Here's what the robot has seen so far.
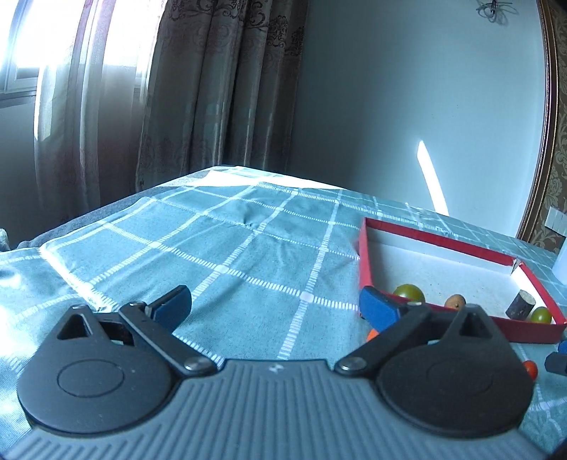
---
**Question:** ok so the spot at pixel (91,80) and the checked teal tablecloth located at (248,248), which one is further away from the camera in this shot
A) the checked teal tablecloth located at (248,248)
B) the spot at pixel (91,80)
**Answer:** B

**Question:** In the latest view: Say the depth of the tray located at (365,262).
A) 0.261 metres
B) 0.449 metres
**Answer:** A

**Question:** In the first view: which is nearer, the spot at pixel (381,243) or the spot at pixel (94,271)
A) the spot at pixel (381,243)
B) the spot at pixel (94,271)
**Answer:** B

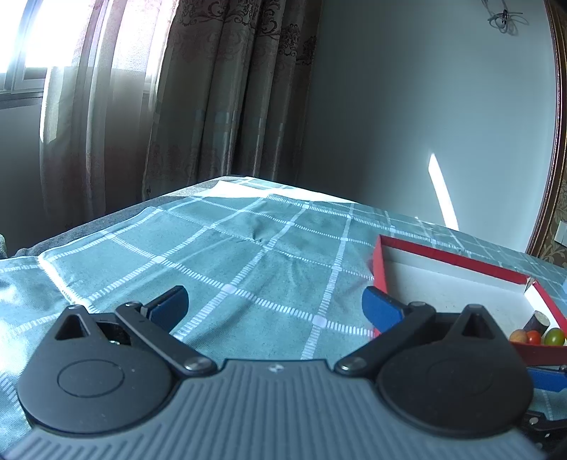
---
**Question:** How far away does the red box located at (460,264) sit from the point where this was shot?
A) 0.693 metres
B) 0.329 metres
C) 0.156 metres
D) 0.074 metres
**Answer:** B

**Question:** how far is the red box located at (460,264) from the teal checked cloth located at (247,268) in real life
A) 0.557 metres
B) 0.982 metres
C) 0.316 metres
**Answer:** C

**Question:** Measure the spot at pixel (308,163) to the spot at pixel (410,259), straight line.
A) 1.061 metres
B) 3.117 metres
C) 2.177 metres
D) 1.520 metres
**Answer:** A

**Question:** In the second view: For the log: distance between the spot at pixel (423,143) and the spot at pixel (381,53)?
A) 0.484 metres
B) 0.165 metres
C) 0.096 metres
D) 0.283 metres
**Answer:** A

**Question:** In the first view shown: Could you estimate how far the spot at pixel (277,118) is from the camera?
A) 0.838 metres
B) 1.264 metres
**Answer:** B

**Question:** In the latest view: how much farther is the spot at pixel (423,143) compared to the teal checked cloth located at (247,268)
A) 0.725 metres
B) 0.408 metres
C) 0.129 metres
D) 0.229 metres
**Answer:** A

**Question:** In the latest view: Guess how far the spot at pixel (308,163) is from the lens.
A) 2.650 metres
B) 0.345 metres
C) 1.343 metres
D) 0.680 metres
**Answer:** C

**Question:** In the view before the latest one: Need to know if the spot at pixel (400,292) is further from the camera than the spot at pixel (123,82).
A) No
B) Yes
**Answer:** A

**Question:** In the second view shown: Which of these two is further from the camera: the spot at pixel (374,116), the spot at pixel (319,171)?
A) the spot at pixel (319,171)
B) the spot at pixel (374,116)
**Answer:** A

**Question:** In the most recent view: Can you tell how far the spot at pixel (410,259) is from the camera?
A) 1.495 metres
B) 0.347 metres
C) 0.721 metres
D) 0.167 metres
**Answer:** B

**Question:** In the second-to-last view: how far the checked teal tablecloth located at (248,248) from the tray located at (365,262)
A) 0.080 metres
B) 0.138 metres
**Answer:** B

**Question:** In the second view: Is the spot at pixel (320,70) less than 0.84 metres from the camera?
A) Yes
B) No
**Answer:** B

